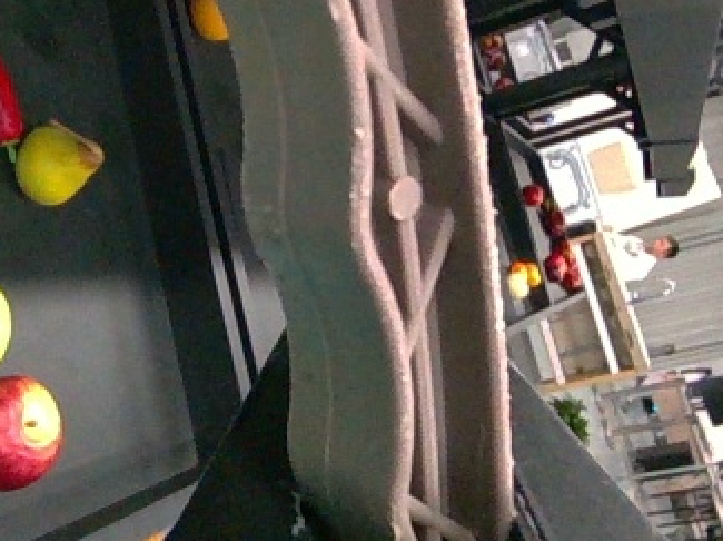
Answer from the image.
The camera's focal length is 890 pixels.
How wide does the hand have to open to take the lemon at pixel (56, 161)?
Roughly 2.6 inches.
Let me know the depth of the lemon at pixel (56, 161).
It's roughly 30.2 inches from the lens.
